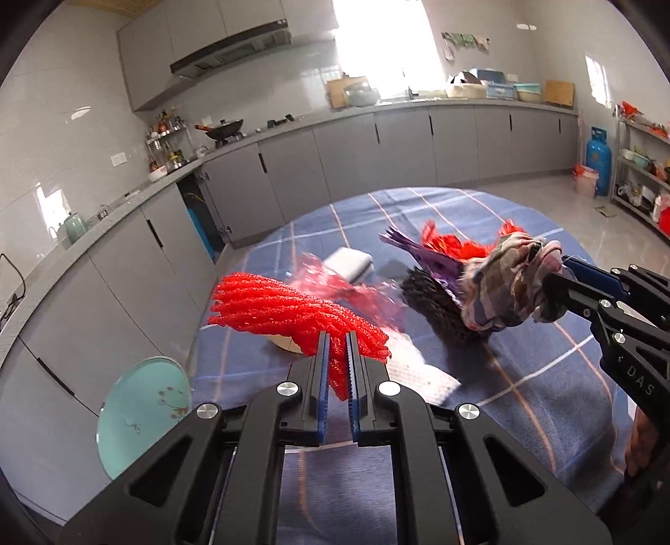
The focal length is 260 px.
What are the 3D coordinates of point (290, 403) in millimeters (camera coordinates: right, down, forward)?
(-14, 39, 72)

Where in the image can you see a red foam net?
[289, 312]

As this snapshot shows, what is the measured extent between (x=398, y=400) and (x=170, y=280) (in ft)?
4.087

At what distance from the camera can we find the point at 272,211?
1841 millimetres

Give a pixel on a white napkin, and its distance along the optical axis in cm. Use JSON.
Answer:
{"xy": [423, 373], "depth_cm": 19.2}

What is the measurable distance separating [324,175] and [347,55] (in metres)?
1.216

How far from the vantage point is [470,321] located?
179mm

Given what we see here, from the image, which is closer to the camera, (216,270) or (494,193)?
(216,270)

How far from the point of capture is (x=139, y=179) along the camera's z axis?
148.0 centimetres

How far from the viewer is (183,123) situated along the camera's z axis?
5.606 feet

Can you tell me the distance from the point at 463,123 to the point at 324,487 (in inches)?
86.85

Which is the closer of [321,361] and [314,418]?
[314,418]

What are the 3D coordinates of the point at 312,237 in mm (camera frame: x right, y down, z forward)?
(-43, -70, 466)

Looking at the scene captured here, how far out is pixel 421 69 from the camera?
172.8cm

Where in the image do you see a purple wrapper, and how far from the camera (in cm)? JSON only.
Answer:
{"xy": [423, 256], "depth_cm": 28.9}

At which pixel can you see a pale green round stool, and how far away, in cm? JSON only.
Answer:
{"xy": [143, 415], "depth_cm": 30.8}

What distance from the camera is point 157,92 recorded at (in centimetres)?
128.8

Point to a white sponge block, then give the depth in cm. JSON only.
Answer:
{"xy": [350, 262], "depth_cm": 33.8}

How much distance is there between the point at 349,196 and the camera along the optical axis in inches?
73.09

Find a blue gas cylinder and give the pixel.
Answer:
(598,162)

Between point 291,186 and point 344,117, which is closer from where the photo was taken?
point 344,117

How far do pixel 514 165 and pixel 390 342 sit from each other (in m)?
2.501

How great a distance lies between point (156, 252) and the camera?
3.134 ft
